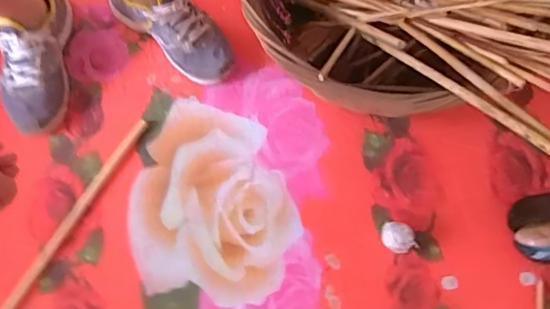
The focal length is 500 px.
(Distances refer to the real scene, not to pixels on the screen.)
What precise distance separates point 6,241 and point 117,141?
212 millimetres

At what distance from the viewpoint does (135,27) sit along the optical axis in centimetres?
81.0

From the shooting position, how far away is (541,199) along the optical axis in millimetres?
779

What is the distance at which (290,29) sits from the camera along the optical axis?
2.525 ft

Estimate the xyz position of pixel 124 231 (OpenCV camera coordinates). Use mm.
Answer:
(-220, 110, 725)

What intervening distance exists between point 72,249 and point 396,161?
50.2cm

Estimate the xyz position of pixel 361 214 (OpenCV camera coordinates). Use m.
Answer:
(0.123, 0.085, 0.765)

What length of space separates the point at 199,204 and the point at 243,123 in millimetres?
142

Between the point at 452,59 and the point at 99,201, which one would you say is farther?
the point at 99,201

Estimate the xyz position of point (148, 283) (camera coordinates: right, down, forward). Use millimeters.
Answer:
(-179, 179, 709)

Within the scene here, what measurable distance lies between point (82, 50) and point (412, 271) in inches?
24.10

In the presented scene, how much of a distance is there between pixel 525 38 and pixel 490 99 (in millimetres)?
83

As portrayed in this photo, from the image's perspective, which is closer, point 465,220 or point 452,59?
point 452,59

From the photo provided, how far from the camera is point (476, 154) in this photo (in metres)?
0.828

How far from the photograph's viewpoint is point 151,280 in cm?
71.0

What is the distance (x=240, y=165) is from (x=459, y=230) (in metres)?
0.357

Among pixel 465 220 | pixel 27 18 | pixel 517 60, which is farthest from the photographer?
pixel 465 220

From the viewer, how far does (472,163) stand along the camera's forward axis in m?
0.832

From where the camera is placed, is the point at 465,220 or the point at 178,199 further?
the point at 465,220

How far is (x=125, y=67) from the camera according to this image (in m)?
0.801

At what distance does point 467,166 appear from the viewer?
2.746 feet

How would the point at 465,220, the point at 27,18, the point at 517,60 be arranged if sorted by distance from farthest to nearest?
the point at 465,220 → the point at 27,18 → the point at 517,60

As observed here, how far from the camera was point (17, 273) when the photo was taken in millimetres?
698
